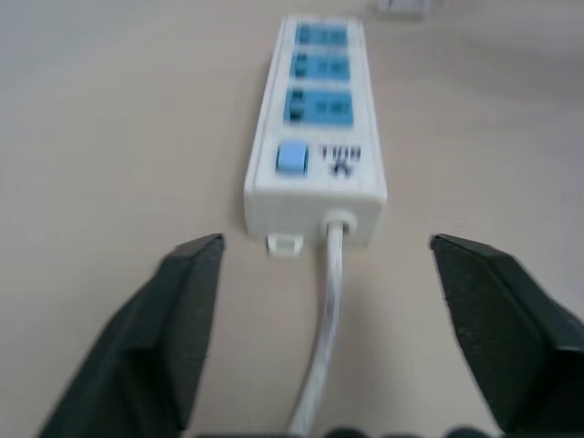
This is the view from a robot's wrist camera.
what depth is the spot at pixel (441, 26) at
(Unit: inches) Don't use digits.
thirteen inches
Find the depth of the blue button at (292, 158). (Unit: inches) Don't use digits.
six inches
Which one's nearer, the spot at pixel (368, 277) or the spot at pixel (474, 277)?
the spot at pixel (474, 277)
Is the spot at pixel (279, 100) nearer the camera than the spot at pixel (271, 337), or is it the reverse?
the spot at pixel (271, 337)
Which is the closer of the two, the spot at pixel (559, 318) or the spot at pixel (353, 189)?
the spot at pixel (559, 318)
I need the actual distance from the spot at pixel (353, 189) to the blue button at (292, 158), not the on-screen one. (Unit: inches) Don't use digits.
one inch
